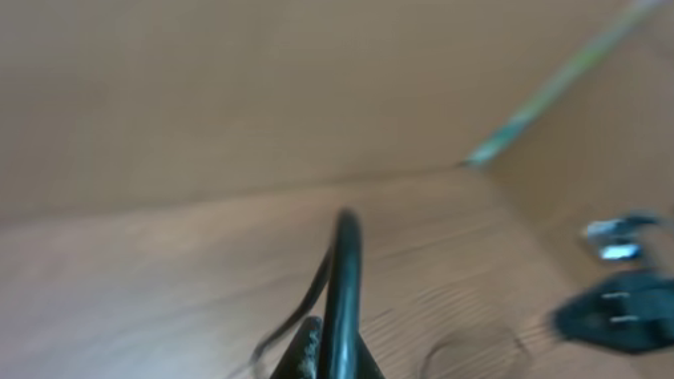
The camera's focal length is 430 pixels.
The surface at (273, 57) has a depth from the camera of 49.8 cm.
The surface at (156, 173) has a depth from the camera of 56.6 cm.
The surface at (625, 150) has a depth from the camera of 87.2 cm.
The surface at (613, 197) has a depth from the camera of 89.8 cm.
